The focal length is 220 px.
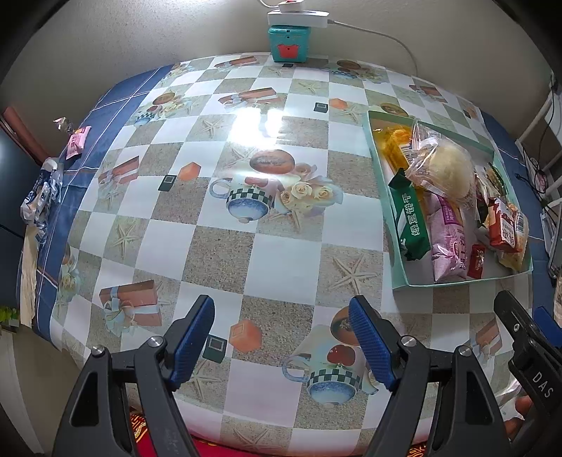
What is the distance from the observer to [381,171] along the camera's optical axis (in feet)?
0.67

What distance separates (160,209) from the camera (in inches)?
9.01

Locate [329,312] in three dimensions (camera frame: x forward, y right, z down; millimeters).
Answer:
(187, 46, 65)

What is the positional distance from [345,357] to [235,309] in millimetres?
112

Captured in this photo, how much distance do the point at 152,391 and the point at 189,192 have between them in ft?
0.74

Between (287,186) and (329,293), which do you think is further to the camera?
(287,186)

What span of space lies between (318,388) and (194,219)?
21.2 cm

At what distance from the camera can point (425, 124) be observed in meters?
0.23

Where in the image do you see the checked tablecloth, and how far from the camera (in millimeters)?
(281, 260), 205 millimeters

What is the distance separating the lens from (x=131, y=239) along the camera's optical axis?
0.22 metres

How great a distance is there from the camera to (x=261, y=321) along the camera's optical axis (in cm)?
18.6

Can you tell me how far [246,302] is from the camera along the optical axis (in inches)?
7.58

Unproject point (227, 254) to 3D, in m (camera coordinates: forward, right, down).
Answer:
(0.208, -0.051, 0.013)

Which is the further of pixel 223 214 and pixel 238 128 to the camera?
pixel 238 128

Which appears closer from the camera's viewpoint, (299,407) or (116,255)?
(299,407)

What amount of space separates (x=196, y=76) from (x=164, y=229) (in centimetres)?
36.2

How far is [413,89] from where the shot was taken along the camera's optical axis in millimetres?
310

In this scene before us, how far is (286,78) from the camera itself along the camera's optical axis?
0.31 metres
